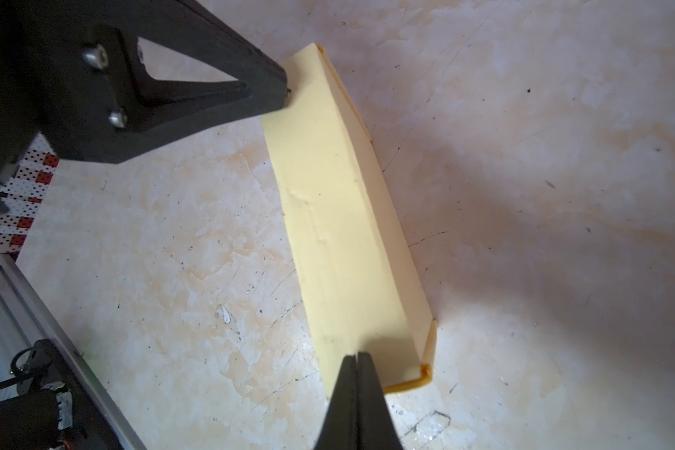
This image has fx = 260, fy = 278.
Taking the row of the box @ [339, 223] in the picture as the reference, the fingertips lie below it.
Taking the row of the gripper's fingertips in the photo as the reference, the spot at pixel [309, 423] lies below it.
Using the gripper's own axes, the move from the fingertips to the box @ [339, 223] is 0 centimetres left, 4 centimetres up and 4 centimetres forward.
